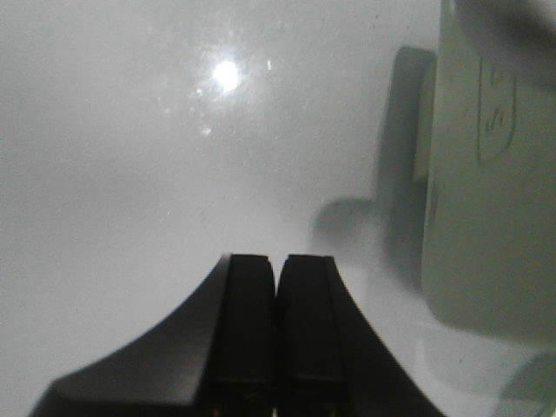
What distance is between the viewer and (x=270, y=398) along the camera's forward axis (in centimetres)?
7.1

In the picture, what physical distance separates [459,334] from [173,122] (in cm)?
24.8

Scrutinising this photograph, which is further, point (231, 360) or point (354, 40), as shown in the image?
point (354, 40)

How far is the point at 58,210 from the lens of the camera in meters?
0.28

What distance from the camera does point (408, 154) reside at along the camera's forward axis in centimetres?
32.2

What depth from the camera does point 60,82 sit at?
295 mm

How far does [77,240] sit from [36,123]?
3.30 inches

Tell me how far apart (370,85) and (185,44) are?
5.63 inches

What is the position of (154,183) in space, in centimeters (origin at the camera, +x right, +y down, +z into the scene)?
(-8.5, -0.4, 29.0)

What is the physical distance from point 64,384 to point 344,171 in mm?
264

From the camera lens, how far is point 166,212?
287 millimetres

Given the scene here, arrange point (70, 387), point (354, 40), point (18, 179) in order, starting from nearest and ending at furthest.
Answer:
1. point (70, 387)
2. point (18, 179)
3. point (354, 40)

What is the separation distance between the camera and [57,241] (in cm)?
27.2

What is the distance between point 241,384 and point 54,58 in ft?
0.98

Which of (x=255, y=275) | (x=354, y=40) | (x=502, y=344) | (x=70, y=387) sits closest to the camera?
(x=70, y=387)

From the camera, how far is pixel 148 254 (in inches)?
10.99

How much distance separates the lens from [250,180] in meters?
0.30

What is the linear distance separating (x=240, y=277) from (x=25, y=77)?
0.881 ft

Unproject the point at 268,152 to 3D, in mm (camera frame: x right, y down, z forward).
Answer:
(-7, -26, 306)

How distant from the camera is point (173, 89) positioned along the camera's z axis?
306 millimetres

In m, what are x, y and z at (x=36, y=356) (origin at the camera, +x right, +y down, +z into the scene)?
(-0.145, 0.100, 0.257)

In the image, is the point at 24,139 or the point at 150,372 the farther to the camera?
the point at 24,139
